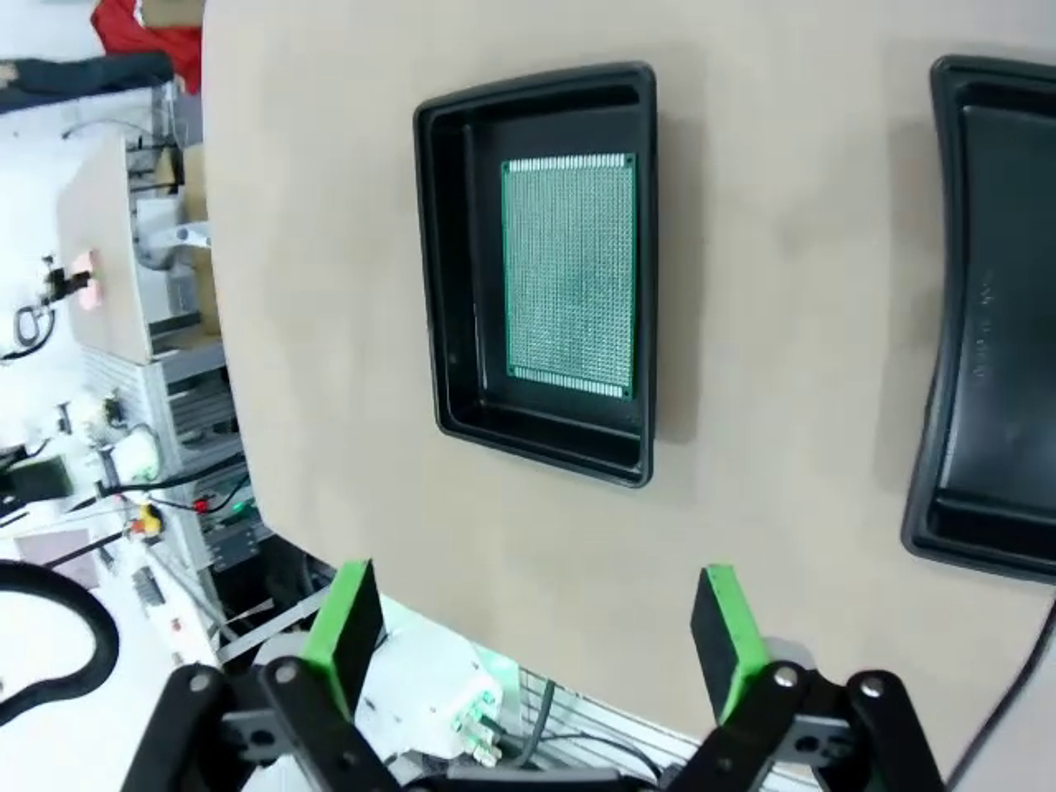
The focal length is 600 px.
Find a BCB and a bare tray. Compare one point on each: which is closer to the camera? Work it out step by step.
BCB: at (570, 274), depth ≈ 29.0 cm
Bare tray: at (990, 315), depth ≈ 18.0 cm
Compare the depths: 18.0 < 29.0
Closer: bare tray
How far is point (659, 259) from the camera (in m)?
0.243
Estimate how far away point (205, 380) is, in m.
1.864
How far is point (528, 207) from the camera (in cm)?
29.3
